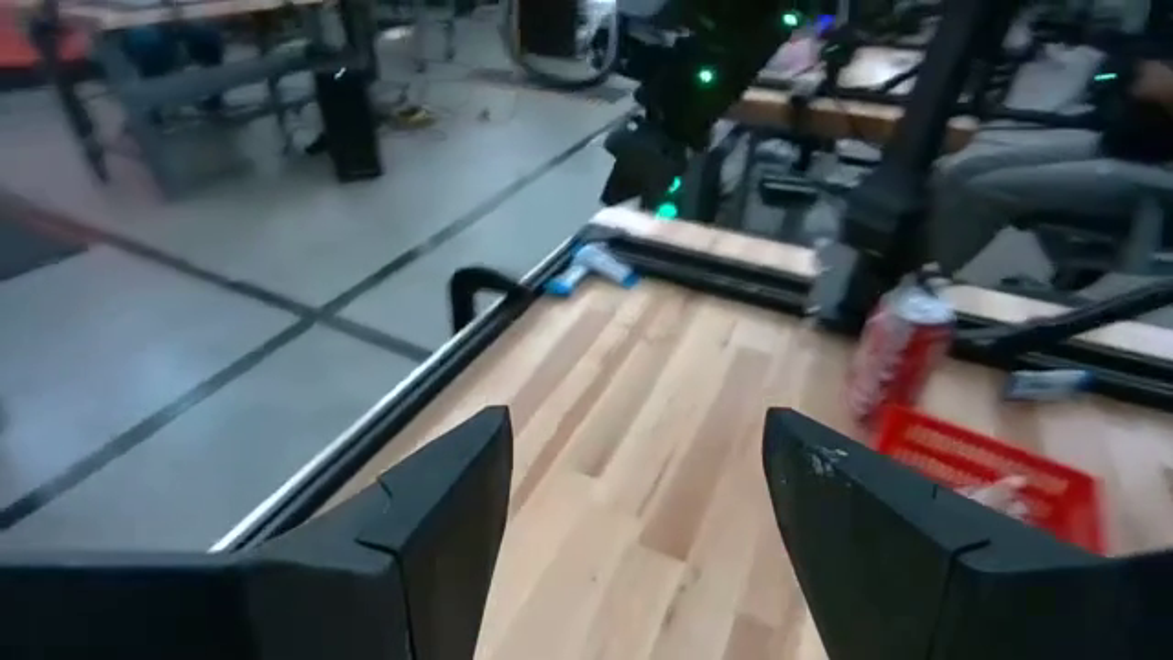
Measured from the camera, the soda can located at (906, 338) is 49.5 cm away.
